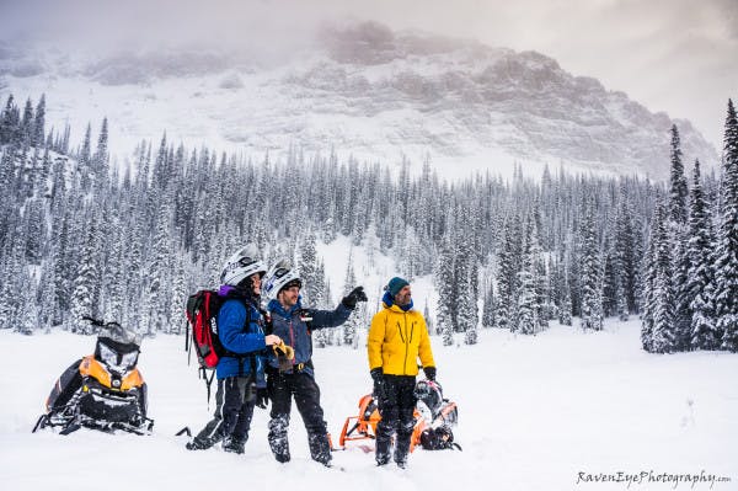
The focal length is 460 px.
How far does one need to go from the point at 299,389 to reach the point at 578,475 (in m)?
4.32

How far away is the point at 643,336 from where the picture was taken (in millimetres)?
36344

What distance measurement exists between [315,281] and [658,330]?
48467 mm

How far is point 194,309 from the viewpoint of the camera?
203 inches

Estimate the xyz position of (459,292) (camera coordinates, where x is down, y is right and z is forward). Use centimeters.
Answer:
(693, 1340, 6794)

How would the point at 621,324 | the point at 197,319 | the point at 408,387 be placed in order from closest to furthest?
1. the point at 197,319
2. the point at 408,387
3. the point at 621,324

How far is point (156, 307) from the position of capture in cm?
6712

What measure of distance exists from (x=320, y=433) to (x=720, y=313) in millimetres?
31112

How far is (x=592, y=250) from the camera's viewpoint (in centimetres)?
6222

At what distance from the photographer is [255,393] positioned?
5.36 metres

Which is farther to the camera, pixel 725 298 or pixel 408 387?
pixel 725 298

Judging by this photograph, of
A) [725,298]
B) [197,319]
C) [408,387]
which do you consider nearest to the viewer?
[197,319]

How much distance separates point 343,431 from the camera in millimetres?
8219

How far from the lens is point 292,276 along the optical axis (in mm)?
5879

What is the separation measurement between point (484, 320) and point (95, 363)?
68.0 metres

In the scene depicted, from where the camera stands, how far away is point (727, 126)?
2906 cm

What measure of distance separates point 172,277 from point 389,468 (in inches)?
3073

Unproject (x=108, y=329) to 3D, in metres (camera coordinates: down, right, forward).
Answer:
(1.21, -3.77, 6.64)

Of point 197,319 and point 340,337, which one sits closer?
point 197,319

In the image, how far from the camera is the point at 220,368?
5227 millimetres

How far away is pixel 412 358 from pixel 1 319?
74.8 m

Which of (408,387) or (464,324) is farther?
(464,324)

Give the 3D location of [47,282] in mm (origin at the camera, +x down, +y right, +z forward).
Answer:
(5498, -47923, 68312)
